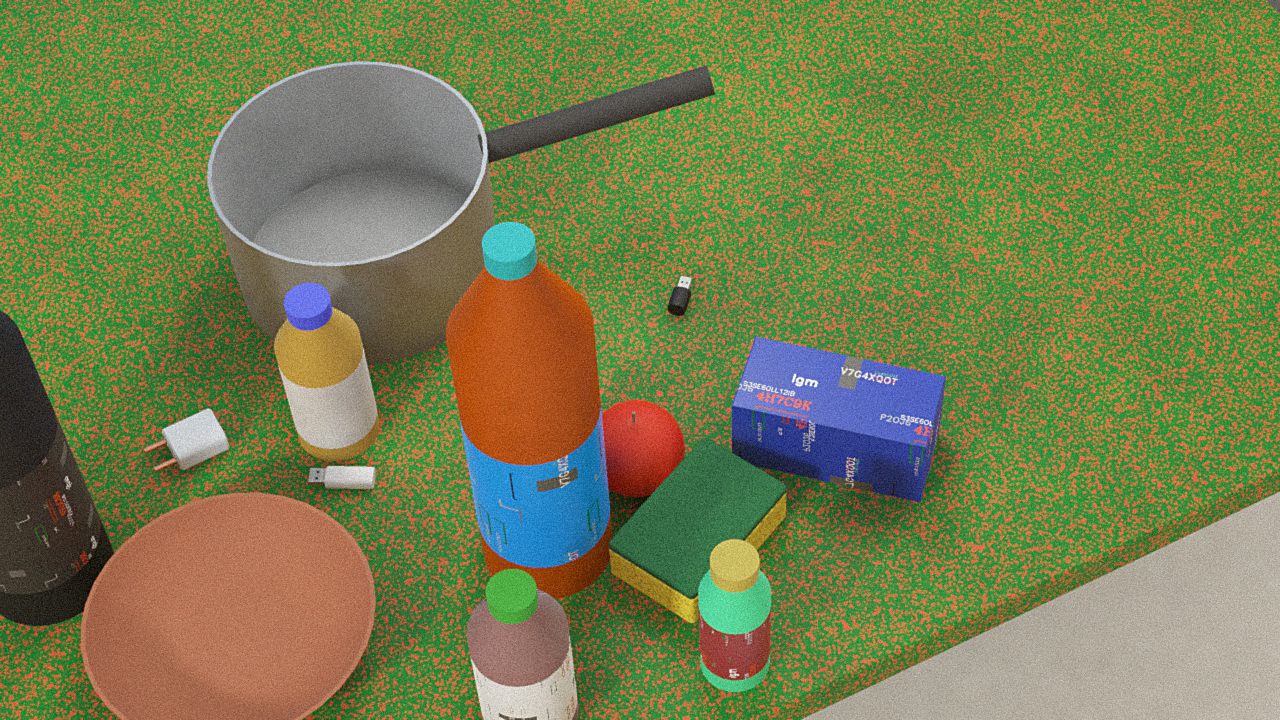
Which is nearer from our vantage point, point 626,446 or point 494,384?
point 494,384

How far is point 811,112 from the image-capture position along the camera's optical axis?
1679 mm

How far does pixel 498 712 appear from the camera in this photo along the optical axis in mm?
1302

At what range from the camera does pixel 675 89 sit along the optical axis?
1506mm

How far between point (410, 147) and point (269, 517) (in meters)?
0.345

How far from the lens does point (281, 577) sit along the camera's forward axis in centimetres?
142.1

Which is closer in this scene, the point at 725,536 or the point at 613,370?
the point at 725,536

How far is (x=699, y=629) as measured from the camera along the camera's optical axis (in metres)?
1.338

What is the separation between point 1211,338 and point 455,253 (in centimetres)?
54.6

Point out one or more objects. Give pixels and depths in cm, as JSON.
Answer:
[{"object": "bowl", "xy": [229, 613], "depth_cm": 140.7}, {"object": "sponge", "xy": [695, 524], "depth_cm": 139.8}]

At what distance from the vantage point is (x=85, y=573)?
139.7cm

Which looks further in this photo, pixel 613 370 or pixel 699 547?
pixel 613 370

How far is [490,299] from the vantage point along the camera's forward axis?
3.965 ft

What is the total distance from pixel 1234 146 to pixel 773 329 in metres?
0.402

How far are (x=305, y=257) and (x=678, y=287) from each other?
11.24 inches

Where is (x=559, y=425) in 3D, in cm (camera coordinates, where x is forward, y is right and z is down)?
(126.4, -4.8, 3.9)

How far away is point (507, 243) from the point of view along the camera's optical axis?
1.191 meters

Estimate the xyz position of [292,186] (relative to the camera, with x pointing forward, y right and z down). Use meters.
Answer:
(1.631, -0.268, -0.134)
